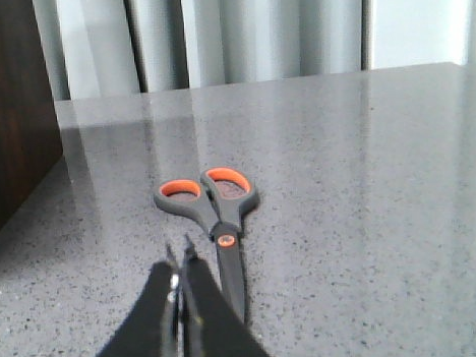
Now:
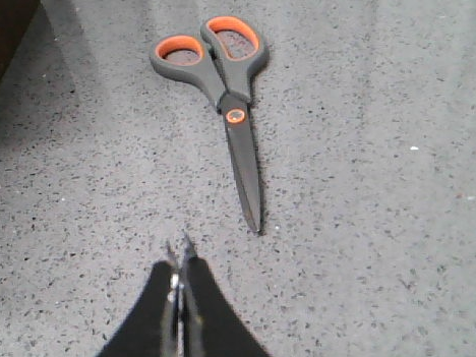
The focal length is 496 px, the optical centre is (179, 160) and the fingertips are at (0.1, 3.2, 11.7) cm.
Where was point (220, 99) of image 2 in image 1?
[213, 227]
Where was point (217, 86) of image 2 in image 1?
[211, 217]
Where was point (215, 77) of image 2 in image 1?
[209, 210]
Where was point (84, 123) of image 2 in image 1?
[88, 244]
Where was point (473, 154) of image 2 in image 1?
[442, 282]
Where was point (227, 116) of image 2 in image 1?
[218, 240]
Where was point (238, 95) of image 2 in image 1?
[230, 225]
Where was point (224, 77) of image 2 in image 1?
[218, 211]
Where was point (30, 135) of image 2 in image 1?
[36, 252]
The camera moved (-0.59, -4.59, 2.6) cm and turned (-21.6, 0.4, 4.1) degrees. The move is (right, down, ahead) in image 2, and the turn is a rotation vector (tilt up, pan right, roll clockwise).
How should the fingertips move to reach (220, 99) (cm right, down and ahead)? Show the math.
In image 1: (213, 227)
Lens distortion: small
With the camera's turn undone = (213, 227) rotated by (21.6, -0.4, -4.1) degrees = (208, 35)
Parallax in y = 35 - 99 = -64 px
Pixels from centre = 35 - 160 = -125 px
Depth = (focal length × move down - pixels from centre × move ahead) / parallax = (496 × (-4.59) - (-125) × 2.6) / (-64) = (-2276.64 - (-325)) / (-64) = -1951.64 / (-64) = 30.5 cm
Right of the camera = (x - centre x) × depth / focal length = (220 - 179) × 30.5 / 496 = 2.5 cm
Down from the camera = (y - centre y) × depth / focal length = (99 - 160) × 30.5 / 496 = -3.8 cm
From the fingertips = (right, down, depth) - fingertips = (2.5, -3.8, 30.5) - (0.1, 3.2, 11.7) = (2.4, -7.0, 18.8) cm
Between the fingers? no
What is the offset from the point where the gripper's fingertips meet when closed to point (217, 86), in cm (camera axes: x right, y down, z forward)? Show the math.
In image 1: (211, 217)
Lens distortion: small
With the camera's turn undone = (211, 217) rotated by (21.6, -0.4, -4.1) degrees = (206, 24)
Parallax in y = 24 - 86 = -62 px
Pixels from centre = 24 - 160 = -136 px
Depth = (focal length × move down - pixels from centre × move ahead) / parallax = (496 × (-4.59) - (-136) × 2.6) / (-62) = (-2276.64 - (-353.6)) / (-62) = -1923.04 / (-62) = 31.0 cm
Right of the camera = (x - centre x) × depth / focal length = (217 - 179) × 31.0 / 496 = 2.4 cm
Down from the camera = (y - centre y) × depth / focal length = (86 - 160) × 31.0 / 496 = -4.6 cm
From the fingertips = (right, down, depth) - fingertips = (2.4, -4.6, 31.0) - (0.1, 3.2, 11.7) = (2.3, -7.8, 19.3) cm
Between the fingers? no
